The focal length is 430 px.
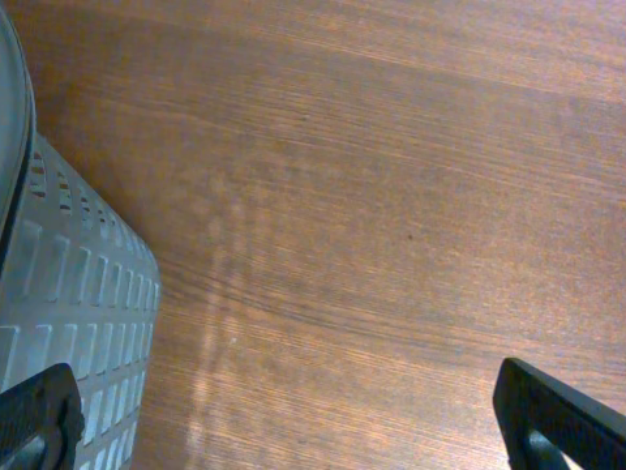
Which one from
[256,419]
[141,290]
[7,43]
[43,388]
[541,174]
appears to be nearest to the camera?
[43,388]

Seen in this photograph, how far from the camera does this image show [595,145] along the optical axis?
0.415 meters

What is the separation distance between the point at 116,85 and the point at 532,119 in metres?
0.418

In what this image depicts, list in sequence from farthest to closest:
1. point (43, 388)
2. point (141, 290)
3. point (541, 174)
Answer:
point (541, 174) → point (141, 290) → point (43, 388)

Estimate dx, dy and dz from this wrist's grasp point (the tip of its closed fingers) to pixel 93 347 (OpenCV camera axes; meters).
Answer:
(-0.114, 0.028, 0.129)

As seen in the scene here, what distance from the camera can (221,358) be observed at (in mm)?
365

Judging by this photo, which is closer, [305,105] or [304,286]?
[304,286]

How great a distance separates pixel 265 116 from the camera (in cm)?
41.8

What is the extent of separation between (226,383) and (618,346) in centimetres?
33.7

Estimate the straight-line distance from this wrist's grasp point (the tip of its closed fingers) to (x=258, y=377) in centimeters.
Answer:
28.5

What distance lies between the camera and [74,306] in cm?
19.3

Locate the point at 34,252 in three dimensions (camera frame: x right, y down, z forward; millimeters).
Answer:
(-104, 7, 152)

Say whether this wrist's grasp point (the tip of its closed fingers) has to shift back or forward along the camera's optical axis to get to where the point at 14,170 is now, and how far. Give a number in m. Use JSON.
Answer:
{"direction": "forward", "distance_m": 0.023}

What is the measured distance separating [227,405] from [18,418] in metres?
0.307

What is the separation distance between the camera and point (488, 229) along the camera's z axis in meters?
0.395

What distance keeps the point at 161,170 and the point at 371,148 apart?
0.205 metres

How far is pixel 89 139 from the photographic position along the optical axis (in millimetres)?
411

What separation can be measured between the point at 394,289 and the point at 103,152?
1.016ft

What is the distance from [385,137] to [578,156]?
0.599 feet

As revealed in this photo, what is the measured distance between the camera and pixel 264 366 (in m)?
0.365

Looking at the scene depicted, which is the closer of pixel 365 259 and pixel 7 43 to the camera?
pixel 7 43

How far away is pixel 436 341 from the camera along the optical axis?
1.219 ft

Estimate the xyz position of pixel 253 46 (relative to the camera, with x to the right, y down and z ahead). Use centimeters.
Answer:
(-6.2, -19.6, 43.7)

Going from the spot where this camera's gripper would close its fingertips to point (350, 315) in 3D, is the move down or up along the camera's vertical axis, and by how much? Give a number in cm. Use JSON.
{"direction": "down", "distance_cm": 3.7}

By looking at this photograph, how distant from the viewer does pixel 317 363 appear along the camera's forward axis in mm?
366

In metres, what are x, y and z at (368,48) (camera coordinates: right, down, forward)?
(0.056, -0.191, 0.438)

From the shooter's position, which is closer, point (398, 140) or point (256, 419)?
point (256, 419)
